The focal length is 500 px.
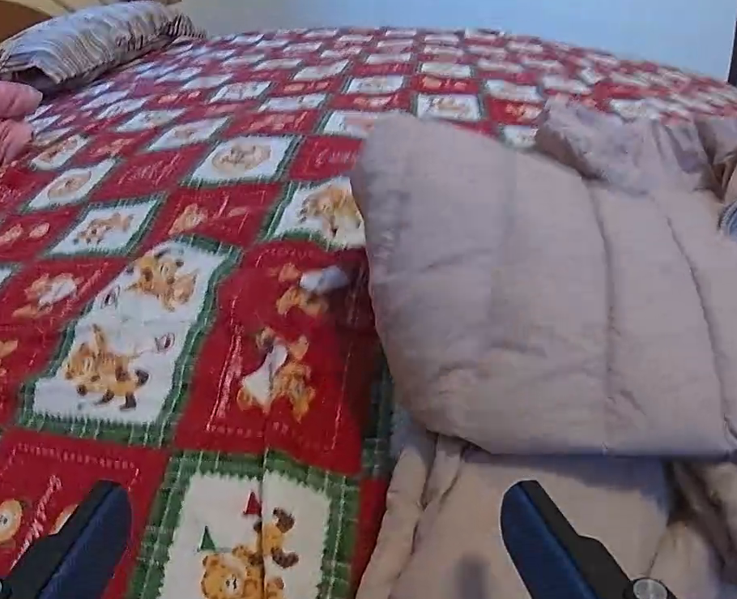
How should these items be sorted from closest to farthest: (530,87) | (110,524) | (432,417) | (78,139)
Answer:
1. (110,524)
2. (432,417)
3. (78,139)
4. (530,87)

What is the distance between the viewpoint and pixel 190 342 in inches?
10.28

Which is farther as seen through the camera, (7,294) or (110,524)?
(7,294)

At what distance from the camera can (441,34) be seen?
1.134 meters

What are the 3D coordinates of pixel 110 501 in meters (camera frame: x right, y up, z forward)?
(-0.056, -0.044, 0.092)

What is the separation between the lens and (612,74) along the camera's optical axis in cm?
86.6

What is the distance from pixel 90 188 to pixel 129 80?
599 mm

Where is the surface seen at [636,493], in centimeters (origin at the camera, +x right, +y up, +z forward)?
(9.5, -6.4, 14.6)

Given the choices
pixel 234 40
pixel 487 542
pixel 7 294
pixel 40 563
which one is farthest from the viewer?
pixel 234 40

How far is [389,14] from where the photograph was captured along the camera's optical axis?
5.782ft

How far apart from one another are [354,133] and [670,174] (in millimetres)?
322

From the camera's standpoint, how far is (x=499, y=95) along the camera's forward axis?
25.75 inches

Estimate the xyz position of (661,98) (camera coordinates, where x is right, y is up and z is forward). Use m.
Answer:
(0.544, 0.377, 0.753)

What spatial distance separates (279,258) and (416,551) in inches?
8.69

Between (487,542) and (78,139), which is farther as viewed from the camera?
(78,139)

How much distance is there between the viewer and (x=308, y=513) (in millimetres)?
184

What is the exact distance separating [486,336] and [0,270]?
38.5 cm

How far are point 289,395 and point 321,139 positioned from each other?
330mm

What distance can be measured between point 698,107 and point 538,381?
91.9cm

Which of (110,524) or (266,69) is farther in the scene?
(266,69)

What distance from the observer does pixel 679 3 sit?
154.6 cm

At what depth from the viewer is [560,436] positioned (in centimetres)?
15.3

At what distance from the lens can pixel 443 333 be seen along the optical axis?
0.597 ft
